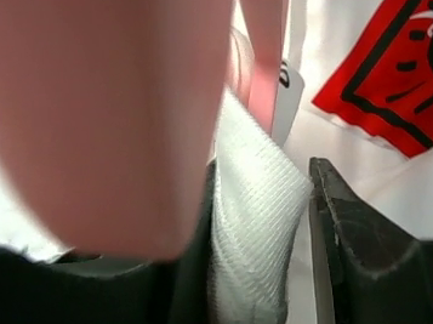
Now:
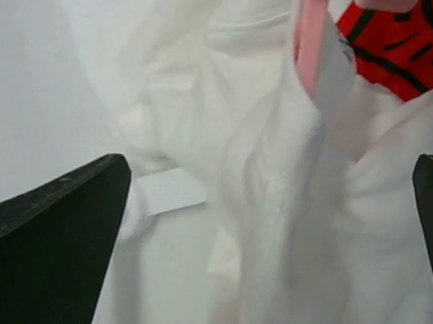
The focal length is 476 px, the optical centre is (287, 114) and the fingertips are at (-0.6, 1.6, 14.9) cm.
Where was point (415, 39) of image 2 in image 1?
[420, 90]
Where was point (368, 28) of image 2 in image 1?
[369, 77]
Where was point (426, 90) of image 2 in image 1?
out of view
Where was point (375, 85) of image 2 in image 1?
[376, 138]
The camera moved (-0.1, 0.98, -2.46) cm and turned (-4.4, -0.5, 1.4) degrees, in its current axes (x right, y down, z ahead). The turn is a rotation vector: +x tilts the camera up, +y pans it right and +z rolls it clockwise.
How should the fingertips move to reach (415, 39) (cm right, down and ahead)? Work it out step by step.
In image 1: (420, 90)
Lens distortion: small
With the camera's turn undone = (420, 90) rotated by (4.4, 0.5, -1.4) degrees = (424, 50)
Shift in y = 50 − 39 = 11 px
Pixels from centre = 50 − 114 = -64 px
Depth = (focal length × move down − pixels from centre × move ahead) / shift = (476 × 0.98 − (-64) × (-2.46)) / 11 = (466.48 − 157.44) / 11 = 309.04 / 11 = 28.1 cm
Right of the camera = (x − centre x) × depth / focal length = (415 − 287) × 28.1 / 476 = 7.6 cm
Down from the camera = (y − centre y) × depth / focal length = (39 − 114) × 28.1 / 476 = -4.4 cm
Offset = (right, down, depth) − fingertips = (7.6, -4.4, 28.1) − (-0.6, 1.6, 14.9) = (8.2, -6.0, 13.2) cm
If I closed now, would that point be between the fingertips? no
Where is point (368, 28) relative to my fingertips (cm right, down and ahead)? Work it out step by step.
In image 1: (369, 77)
Lens distortion: small
With the camera's turn undone = (369, 77) rotated by (4.4, 0.5, -1.4) degrees = (373, 38)
Shift in y = 38 − 28 = 10 px
Pixels from centre = 38 − 114 = -76 px
Depth = (focal length × move down − pixels from centre × move ahead) / shift = (476 × 0.98 − (-76) × (-2.46)) / 10 = (466.48 − 186.96) / 10 = 279.52 / 10 = 28.0 cm
Right of the camera = (x − centre x) × depth / focal length = (368 − 287) × 28.0 / 476 = 4.8 cm
Down from the camera = (y − centre y) × depth / focal length = (28 − 114) × 28.0 / 476 = -5.1 cm
Offset = (right, down, depth) − fingertips = (4.8, -5.1, 28.0) − (-0.6, 1.6, 14.9) = (5.4, -6.7, 13.1) cm
If I closed now, would that point be between the fingertips? no
